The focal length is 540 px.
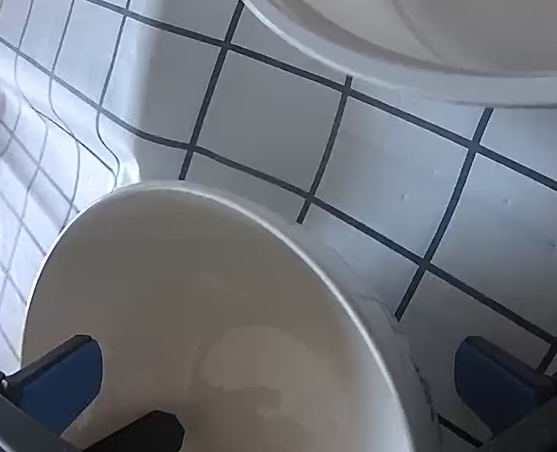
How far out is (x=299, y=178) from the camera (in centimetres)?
19.1

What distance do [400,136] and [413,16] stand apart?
0.132 ft

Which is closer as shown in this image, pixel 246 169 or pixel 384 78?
pixel 384 78

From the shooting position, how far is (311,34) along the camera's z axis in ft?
0.320

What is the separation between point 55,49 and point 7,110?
121mm

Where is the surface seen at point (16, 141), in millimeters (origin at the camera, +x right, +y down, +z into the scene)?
(-170, -54, 319)

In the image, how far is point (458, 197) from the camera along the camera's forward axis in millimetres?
157

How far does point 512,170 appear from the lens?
14.7 centimetres

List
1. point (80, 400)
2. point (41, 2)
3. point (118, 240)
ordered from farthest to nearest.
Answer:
point (41, 2) → point (118, 240) → point (80, 400)

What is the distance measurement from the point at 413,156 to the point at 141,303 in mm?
102

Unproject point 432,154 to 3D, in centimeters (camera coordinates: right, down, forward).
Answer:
(4.7, -2.2, 16.1)

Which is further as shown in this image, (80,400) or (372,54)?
(80,400)

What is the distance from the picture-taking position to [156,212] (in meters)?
0.151

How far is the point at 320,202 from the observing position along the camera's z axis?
18.6cm

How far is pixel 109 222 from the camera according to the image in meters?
0.156

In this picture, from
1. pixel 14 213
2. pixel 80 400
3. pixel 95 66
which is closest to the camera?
pixel 80 400

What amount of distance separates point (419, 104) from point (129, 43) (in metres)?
0.111

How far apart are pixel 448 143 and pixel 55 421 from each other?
131 mm

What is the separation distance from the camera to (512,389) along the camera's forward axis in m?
0.099

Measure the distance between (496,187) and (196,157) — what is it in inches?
4.29

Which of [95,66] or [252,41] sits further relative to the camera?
[95,66]

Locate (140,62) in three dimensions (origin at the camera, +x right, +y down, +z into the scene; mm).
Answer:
(-52, -61, 192)

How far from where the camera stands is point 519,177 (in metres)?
0.146
